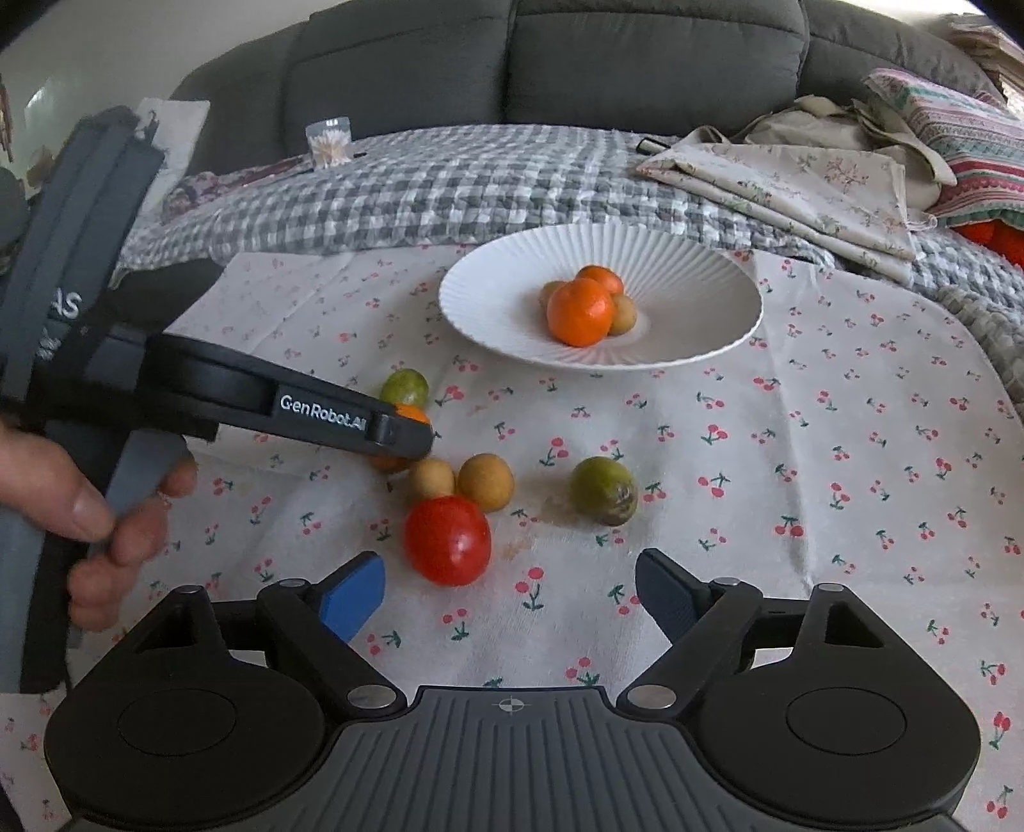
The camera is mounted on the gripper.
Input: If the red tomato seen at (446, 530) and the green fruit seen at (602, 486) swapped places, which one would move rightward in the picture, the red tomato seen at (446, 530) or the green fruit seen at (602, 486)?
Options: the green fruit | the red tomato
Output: the red tomato
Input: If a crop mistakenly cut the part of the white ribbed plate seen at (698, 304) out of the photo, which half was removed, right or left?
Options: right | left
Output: right
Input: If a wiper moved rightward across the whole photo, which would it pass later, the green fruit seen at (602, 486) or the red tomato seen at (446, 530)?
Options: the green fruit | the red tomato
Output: the green fruit
